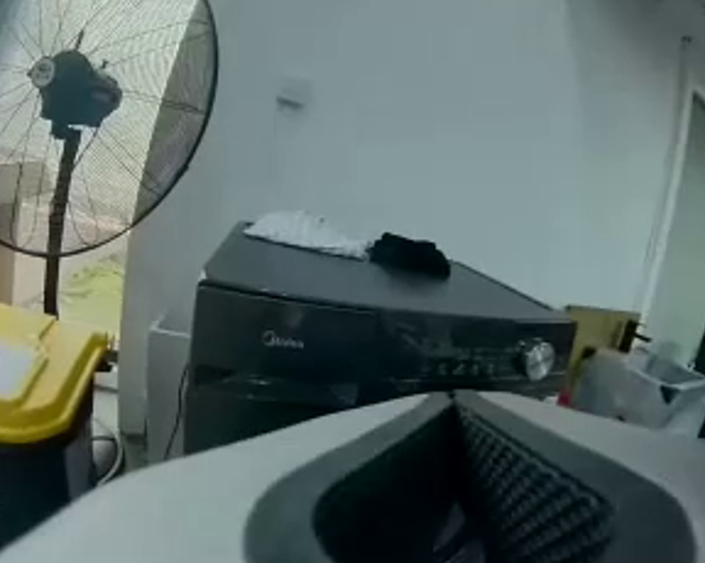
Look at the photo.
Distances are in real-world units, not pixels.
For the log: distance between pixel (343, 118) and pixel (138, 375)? 110.0 cm.
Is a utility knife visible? Nope.
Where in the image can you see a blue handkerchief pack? Blue handkerchief pack not visible.
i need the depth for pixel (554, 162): 134.6 cm.
